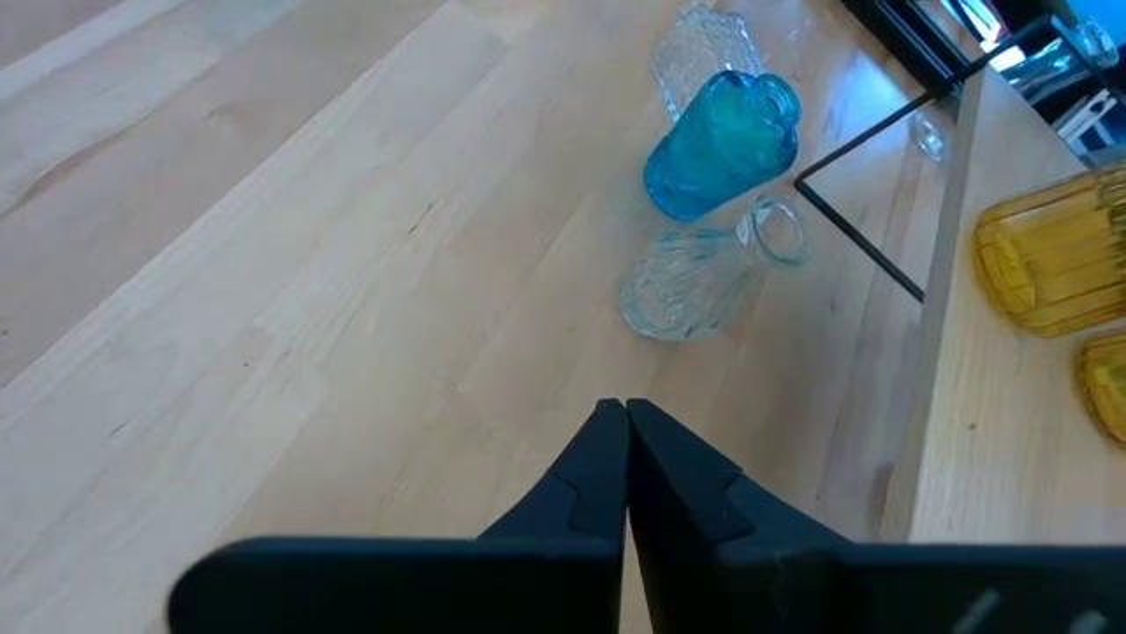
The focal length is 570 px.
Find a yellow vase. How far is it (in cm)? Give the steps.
Pixel: (1049, 235)
Edges: (1043, 190), (1082, 327)
Span in pixels = sqrt((1082 - 1043)^2 + (327 - 190)^2) = 142 px
Physical span: about 6.4 cm
Depth = focal length * physical span / span in pixels = 570 * 6.4 / 142 = 25.7 cm
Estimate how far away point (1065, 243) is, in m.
0.24
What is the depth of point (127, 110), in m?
0.25
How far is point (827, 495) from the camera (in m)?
0.38
